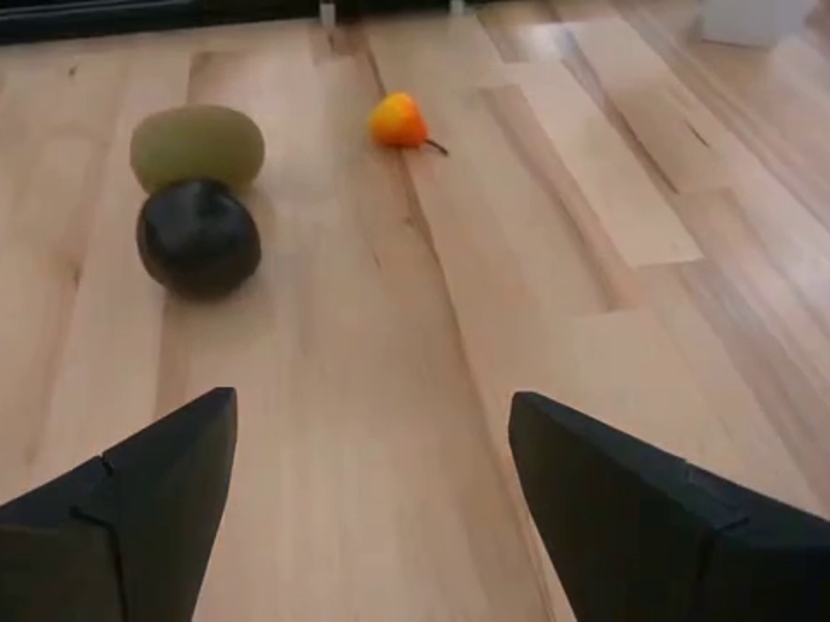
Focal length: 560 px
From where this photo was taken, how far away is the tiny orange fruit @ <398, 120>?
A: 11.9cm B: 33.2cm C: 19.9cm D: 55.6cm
B
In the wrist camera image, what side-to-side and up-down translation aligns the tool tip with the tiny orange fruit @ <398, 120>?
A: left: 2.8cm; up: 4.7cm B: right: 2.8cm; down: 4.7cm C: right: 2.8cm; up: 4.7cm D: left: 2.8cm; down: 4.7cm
C
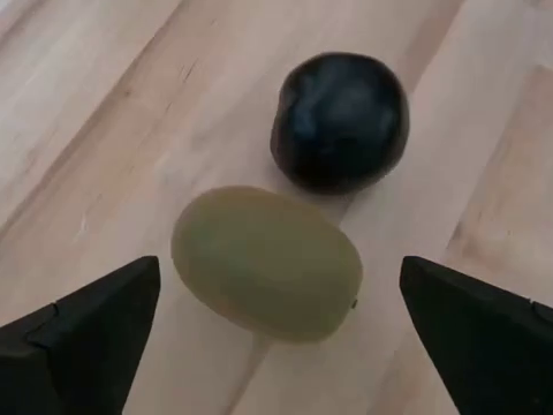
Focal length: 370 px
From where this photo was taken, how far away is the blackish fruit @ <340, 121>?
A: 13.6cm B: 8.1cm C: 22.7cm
A
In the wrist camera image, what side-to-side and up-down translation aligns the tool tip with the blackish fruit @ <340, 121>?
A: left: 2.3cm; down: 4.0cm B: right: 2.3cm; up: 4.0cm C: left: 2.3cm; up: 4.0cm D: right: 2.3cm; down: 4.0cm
B
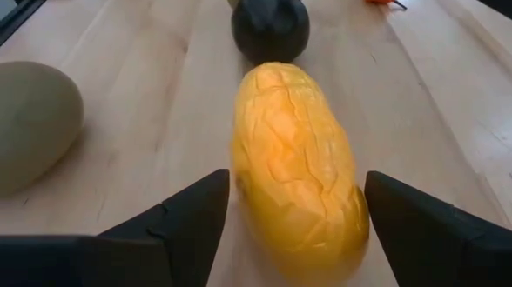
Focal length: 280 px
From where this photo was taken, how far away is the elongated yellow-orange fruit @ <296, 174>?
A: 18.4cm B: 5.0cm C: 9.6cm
C
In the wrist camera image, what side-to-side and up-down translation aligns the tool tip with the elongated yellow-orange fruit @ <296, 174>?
left: 0.4cm; up: 0.9cm
